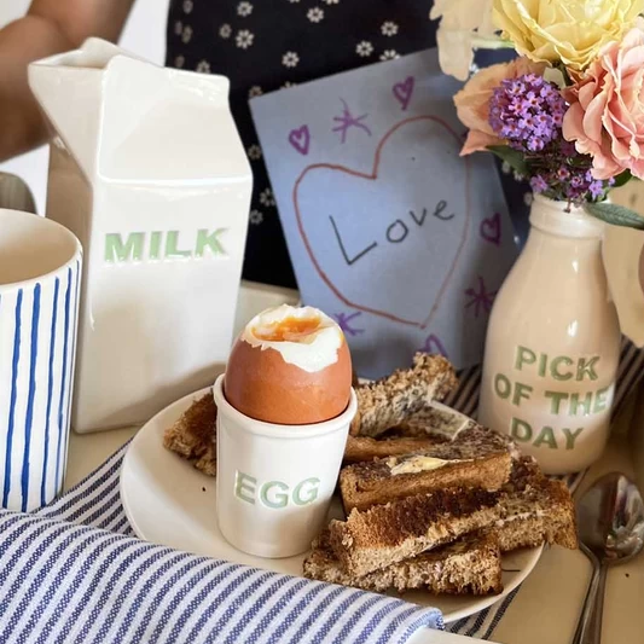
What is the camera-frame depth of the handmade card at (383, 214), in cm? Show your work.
Edges: (376, 63), (459, 367)
Physical size across the view ≈ 21.8 cm
Size in pixels = sqrt((459 - 376)^2 + (367 - 63)^2) = 315 px
Focal length ≈ 910 px
Distance from the camera = focal length * physical size / size in pixels = 910 * 21.8 / 315 = 63.0 cm
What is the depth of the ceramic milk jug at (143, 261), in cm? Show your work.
Edges: (94, 39), (141, 424)
Physical size across the view ≈ 21.7 cm
Size in pixels = sqrt((141 - 94)^2 + (424 - 39)^2) = 388 px
Distance from the camera = focal length * physical size / size in pixels = 910 * 21.7 / 388 = 50.9 cm
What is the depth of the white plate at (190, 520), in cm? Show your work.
Edges: (130, 440), (489, 607)
Physical size across the view ≈ 19.6 cm
Size in pixels = sqrt((489 - 130)^2 + (607 - 440)^2) = 396 px
Distance from the camera = focal length * physical size / size in pixels = 910 * 19.6 / 396 = 45.0 cm
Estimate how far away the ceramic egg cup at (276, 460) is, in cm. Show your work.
Edges: (222, 376), (223, 537)
Physical size across the view ≈ 7.4 cm
Size in pixels = sqrt((223 - 222)^2 + (537 - 376)^2) = 161 px
Distance from the camera = focal length * physical size / size in pixels = 910 * 7.4 / 161 = 41.8 cm
